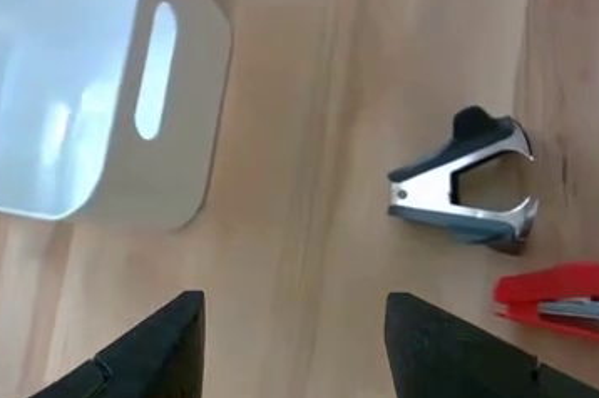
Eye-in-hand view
In the left-right direction, how far is the white bin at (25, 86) from the fingers? In cm, please. No need to be exact. left by 16
Sideways, where's the black-and-silver staple remover compared to the fingertips? In cm, please. No need to be exact. right by 6
how far sideways is the small red stapler from the tool tip
In cm, please. No need to be exact. right by 10
What is the projected distance from the fingertips to the small red stapler along the approach direction? In cm, please. No need to be exact. Number only. 7
Given the gripper's current pointing direction, how far ahead of the fingertips is the black-and-silver staple remover? In cm, please. No need to be exact. Number only. 11
How far is the white bin beyond where the jaws currently end, along the gripper axis? In cm, please. No need to be exact. Number only. 27
Going by the picture from the wrist, should the gripper shift up or shift down to point at the white bin? up
